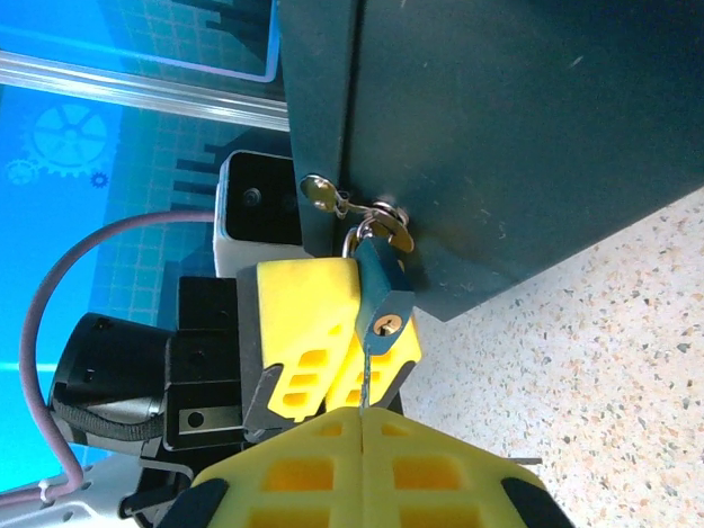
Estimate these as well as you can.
is the small blue padlock more distant from the lens than the point at <215, 466>
Yes
Tell me how far into the scene the point at <362, 479> sits, measured from the camera.
Around 6.4 cm
how far between the point at <286, 306> and the point at <77, 65>
Around 89.0 cm
